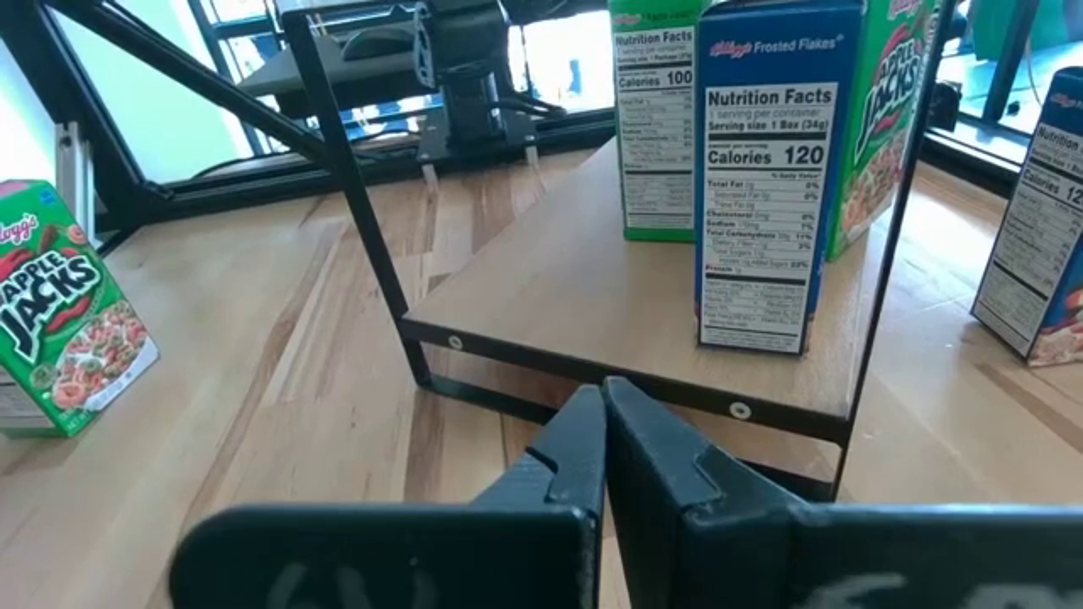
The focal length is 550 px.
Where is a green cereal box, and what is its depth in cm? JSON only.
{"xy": [76, 345], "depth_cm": 29.9}
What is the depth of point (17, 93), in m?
0.48
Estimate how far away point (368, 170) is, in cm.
57.1
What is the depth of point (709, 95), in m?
0.17
